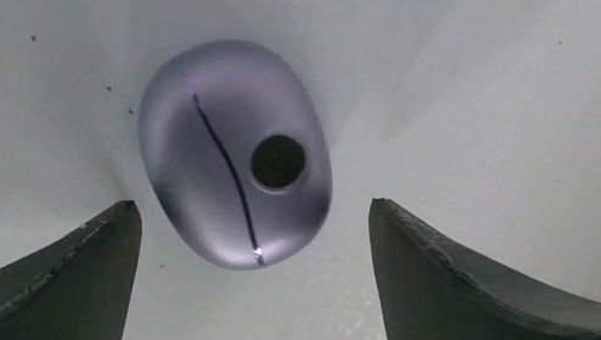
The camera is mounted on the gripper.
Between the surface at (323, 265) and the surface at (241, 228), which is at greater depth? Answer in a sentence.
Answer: Between the surface at (323, 265) and the surface at (241, 228), the more distant from the lens is the surface at (323, 265).
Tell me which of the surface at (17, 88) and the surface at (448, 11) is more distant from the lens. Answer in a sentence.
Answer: Comparing the surface at (17, 88) with the surface at (448, 11), the object at greater depth is the surface at (448, 11).
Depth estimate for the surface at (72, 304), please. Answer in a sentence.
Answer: The surface at (72, 304) has a depth from the camera of 0.095 m.
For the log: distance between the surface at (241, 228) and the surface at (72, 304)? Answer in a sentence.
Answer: A string stretched from the surface at (241, 228) to the surface at (72, 304) would measure 0.051 m.
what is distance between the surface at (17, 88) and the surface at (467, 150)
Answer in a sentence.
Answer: The 3D distance between the surface at (17, 88) and the surface at (467, 150) comes to 0.140 m.
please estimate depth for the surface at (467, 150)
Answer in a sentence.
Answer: From the viewpoint of this photo, the surface at (467, 150) is 0.179 m away.
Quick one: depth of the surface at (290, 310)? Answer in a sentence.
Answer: From the lens, the surface at (290, 310) is about 0.178 m away.
